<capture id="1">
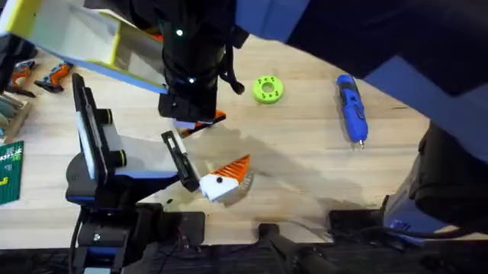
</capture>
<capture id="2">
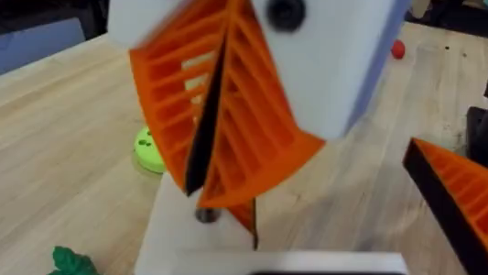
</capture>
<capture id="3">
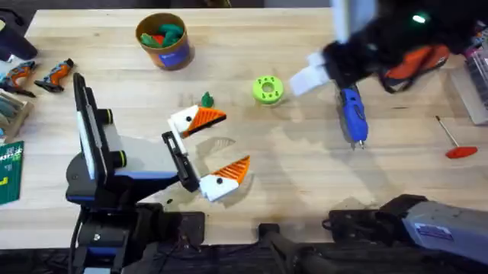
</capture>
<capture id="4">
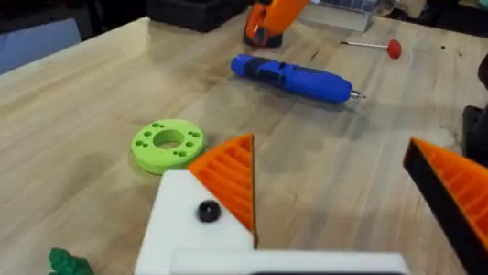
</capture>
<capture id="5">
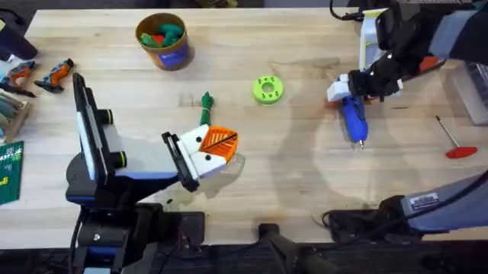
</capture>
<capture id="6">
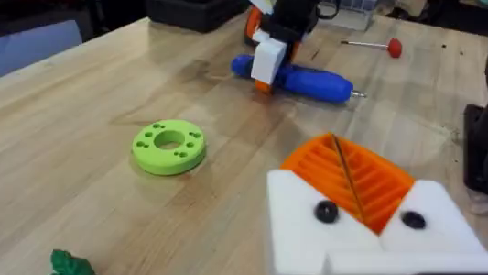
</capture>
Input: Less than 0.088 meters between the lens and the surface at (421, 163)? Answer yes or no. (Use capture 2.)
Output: no
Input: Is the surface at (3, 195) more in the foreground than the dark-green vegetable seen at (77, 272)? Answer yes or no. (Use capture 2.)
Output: no
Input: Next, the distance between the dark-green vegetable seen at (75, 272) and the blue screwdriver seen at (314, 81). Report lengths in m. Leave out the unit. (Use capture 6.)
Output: 0.394
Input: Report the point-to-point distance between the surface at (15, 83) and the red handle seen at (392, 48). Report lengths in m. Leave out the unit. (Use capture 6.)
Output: 0.694
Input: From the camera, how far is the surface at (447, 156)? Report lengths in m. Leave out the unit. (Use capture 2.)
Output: 0.147
